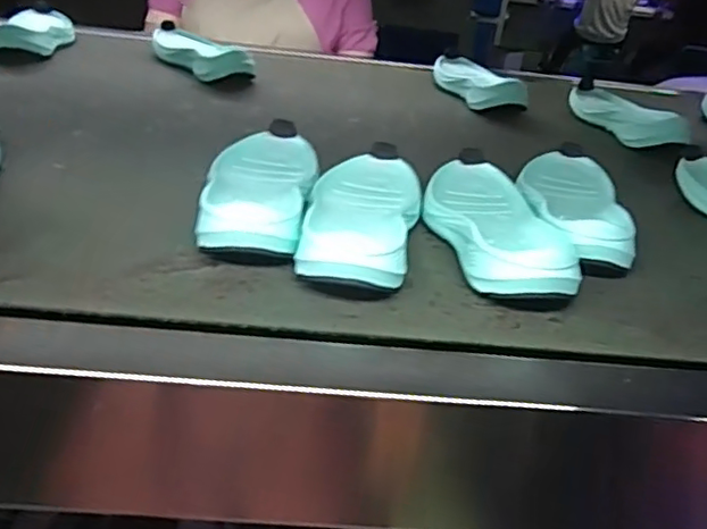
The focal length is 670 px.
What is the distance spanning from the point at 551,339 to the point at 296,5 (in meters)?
1.09

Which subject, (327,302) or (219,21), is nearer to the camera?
(327,302)

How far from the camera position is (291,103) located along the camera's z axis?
775 mm

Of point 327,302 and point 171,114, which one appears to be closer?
point 327,302

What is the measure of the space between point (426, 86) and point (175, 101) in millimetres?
344

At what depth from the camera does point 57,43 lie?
0.86m

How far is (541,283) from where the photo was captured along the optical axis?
0.41 m

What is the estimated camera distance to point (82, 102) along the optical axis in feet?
2.27

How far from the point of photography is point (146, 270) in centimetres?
42.0

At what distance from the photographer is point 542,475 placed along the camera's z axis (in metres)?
0.76

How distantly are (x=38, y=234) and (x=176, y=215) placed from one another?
0.09m

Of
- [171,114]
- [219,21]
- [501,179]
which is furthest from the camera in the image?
[219,21]

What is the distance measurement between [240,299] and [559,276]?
195 millimetres

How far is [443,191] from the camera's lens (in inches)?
21.02

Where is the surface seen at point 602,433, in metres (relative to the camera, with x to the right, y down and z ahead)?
(0.283, 0.191, 0.758)

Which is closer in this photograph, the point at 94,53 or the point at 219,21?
the point at 94,53

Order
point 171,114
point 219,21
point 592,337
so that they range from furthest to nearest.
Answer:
point 219,21 → point 171,114 → point 592,337

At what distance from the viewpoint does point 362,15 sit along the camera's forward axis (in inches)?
54.30

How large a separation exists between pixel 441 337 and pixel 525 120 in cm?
51.9

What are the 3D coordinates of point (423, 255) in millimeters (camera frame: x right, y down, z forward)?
(50, -6, 475)

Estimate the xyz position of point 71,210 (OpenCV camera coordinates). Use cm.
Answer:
(-20.4, -3.9, 48.4)

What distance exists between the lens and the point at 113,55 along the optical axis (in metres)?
0.87

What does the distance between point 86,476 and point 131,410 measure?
0.292 ft
